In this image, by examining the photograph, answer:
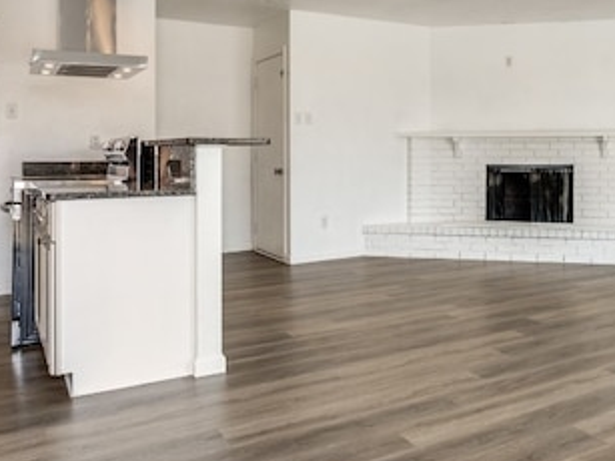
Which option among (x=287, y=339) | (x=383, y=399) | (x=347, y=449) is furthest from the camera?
(x=287, y=339)

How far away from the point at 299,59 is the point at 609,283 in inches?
141

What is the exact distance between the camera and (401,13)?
632 cm

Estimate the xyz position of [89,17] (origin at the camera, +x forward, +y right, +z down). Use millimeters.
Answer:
(4335, -1372, -1376)

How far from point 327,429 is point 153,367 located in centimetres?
109

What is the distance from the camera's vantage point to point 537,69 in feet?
21.9

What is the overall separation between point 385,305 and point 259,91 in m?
3.36

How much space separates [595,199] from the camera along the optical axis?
6538 mm

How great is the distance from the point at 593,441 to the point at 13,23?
198 inches

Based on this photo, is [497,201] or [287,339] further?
[497,201]

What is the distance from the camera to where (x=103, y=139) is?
5617 millimetres

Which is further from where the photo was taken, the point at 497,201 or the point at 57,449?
the point at 497,201

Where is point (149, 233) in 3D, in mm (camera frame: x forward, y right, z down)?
(3360, -754, 5)

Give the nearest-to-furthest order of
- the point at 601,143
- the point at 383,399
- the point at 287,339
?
the point at 383,399 < the point at 287,339 < the point at 601,143

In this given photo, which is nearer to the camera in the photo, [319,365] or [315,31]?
[319,365]

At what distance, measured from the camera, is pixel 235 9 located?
6324 millimetres

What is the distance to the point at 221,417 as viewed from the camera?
9.51ft

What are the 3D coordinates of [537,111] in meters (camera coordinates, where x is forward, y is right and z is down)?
(6.71, 2.50, -1.29)

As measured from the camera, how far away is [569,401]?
2.83m

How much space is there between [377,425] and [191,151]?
5.44 ft

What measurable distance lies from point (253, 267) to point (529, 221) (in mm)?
2901

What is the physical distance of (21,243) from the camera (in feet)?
14.0

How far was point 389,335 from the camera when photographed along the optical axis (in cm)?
398
